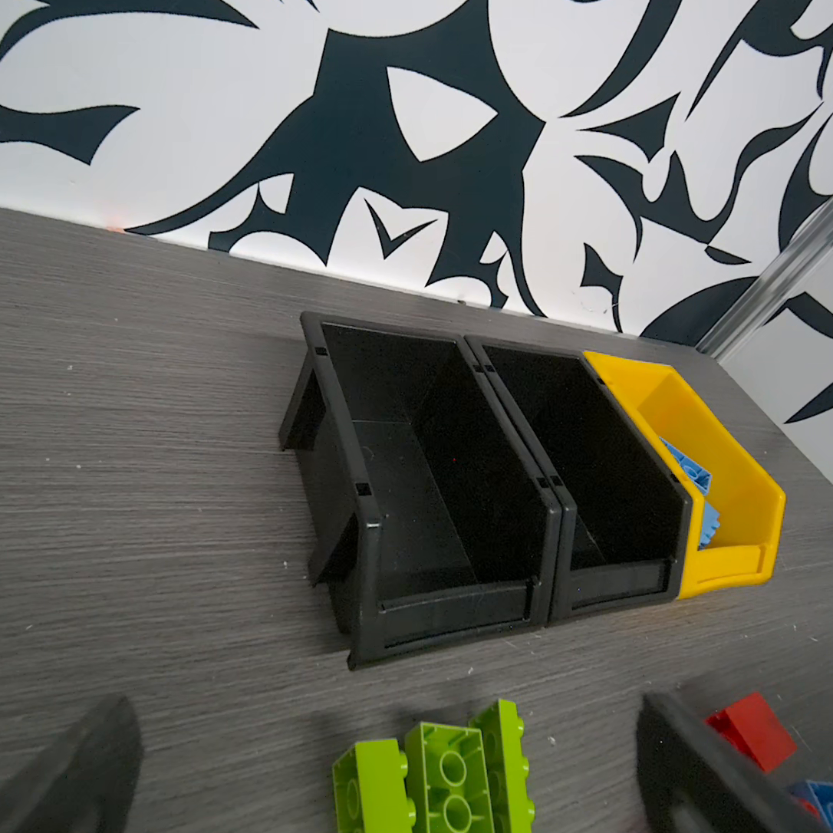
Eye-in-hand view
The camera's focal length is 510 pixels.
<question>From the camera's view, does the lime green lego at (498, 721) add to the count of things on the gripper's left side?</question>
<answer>no</answer>
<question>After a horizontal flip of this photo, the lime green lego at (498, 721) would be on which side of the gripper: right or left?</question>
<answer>left</answer>
